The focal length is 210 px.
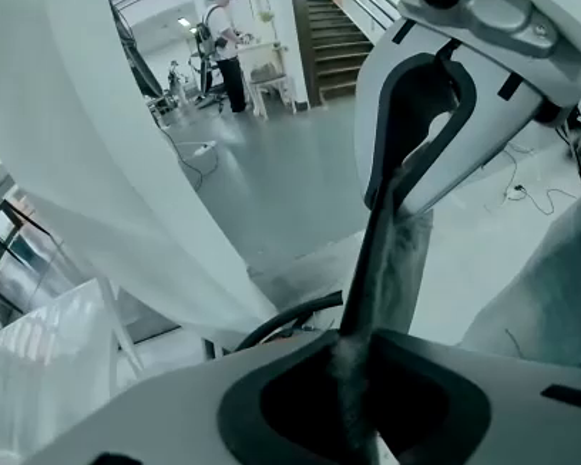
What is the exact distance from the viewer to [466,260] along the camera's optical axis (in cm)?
92.0

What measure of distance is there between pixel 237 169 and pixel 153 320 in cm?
108.4

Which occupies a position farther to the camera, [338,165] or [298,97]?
[298,97]

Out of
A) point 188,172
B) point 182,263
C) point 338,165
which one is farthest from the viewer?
point 188,172

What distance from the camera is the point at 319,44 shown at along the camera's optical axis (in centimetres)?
239.8

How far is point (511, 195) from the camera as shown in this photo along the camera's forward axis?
1056 mm

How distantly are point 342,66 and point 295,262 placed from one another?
2768mm

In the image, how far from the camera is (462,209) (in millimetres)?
1135

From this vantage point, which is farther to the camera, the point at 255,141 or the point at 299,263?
the point at 255,141

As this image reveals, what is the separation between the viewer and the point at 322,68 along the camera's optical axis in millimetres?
2296

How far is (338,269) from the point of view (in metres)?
1.00

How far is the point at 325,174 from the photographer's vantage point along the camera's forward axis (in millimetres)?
1235

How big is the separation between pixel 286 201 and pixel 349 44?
9.458 feet

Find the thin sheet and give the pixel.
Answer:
[390, 259]

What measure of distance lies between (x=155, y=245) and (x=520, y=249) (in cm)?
167.0

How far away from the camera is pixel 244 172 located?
1483 mm

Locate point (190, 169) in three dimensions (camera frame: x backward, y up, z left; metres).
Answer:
(-1.788, 0.522, 0.865)

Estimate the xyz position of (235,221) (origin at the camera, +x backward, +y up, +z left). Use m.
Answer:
(-1.142, 0.059, 0.287)
